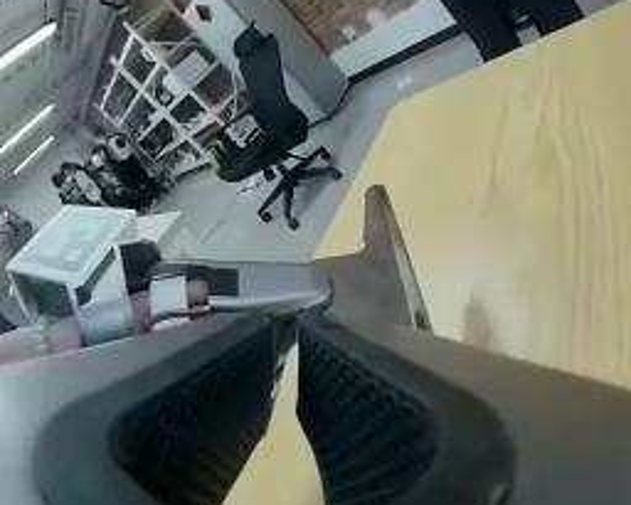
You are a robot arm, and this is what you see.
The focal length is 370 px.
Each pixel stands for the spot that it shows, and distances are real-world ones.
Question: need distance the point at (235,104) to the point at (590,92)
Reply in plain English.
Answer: I get 410.2 centimeters.

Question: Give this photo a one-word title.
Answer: Workshop

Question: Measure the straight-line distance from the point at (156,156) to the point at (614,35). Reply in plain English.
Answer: About 573.2 centimeters apart.

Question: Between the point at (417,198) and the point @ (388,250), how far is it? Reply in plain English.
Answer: Looks like 18.5 centimeters.

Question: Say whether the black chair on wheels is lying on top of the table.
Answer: No, it isn't

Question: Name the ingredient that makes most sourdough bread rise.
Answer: A sourdough starter

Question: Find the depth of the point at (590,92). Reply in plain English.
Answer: 30.8 centimeters from the camera.

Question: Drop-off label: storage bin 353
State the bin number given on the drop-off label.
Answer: 353

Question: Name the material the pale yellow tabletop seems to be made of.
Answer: Wood, or a wood-look surface

